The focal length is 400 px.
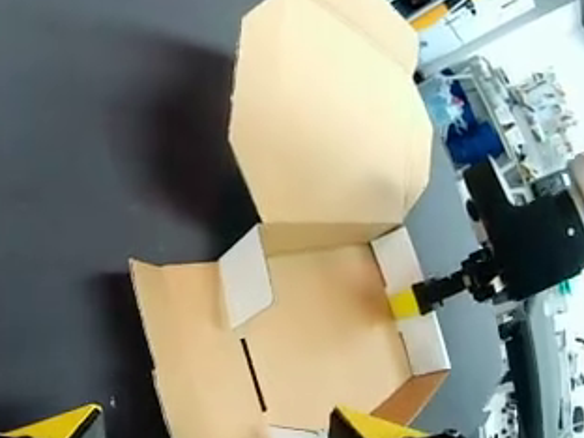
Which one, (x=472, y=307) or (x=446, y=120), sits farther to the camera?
(x=446, y=120)

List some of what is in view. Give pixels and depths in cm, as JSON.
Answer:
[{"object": "box", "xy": [300, 335], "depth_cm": 25.1}]

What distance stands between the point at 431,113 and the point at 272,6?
12.777 feet

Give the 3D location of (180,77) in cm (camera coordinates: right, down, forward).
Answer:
(-7.6, -10.4, 26.5)

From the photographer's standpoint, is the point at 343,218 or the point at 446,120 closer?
the point at 343,218

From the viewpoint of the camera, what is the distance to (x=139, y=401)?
157 mm

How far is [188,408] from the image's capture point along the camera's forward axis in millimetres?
160

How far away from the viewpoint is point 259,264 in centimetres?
20.2

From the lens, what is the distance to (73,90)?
0.636 feet

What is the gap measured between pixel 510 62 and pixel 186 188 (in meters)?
5.329

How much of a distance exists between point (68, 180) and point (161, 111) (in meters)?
0.087

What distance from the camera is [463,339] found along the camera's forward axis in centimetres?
49.8

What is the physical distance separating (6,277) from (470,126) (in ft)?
15.685

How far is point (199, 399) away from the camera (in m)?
0.177

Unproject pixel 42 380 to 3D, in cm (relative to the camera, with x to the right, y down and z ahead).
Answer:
(-10.1, 6.5, 12.8)

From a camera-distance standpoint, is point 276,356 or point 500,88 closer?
point 276,356

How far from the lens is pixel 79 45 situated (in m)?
0.208

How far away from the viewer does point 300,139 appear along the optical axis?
0.216 metres
